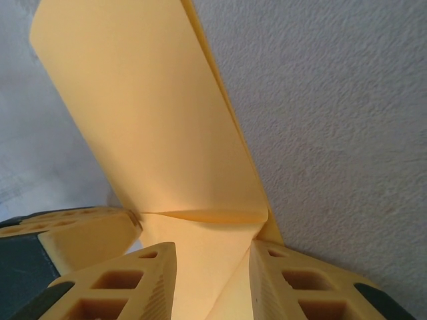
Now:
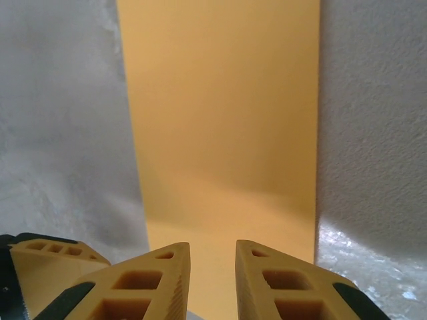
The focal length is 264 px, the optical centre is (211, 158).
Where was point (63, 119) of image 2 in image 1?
[52, 172]
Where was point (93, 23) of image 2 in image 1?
[45, 83]
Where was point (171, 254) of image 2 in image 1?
on the gripper
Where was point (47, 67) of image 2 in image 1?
[26, 125]
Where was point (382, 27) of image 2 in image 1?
[319, 82]
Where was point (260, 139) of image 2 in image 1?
[221, 202]
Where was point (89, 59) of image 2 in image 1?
[54, 118]
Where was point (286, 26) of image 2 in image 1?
[214, 83]
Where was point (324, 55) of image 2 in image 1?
[262, 115]
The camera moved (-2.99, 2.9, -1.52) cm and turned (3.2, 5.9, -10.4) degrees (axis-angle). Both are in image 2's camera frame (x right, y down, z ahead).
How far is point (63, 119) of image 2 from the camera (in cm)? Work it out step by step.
Same point in image 1: (52, 172)
Lens distortion: small
With the camera's turn undone = (52, 172) rotated by (-3.2, -5.9, 10.4) degrees = (11, 155)
Parallax in x = 11 - 63 = -52 px
Pixels from centre = 11 - 211 = -200 px
Depth = (focal length * move right - pixels from centre * move ahead) / parallax = (264 * (-2.99) - (-200) * (-1.52)) / (-52) = (-789.36 - 304) / (-52) = -1093.36 / (-52) = 21.0 cm
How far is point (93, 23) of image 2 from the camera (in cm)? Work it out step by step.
Same point in image 1: (45, 83)
Lens distortion: small
With the camera's turn undone = (45, 83) rotated by (-3.2, -5.9, 10.4) degrees = (24, 61)
Parallax in x = 24 - 93 = -69 px
Pixels from centre = 24 - 211 = -187 px
Depth = (focal length * move right - pixels from centre * move ahead) / parallax = (264 * (-2.99) - (-187) * (-1.52)) / (-69) = (-789.36 - 284.24) / (-69) = -1073.6 / (-69) = 15.6 cm
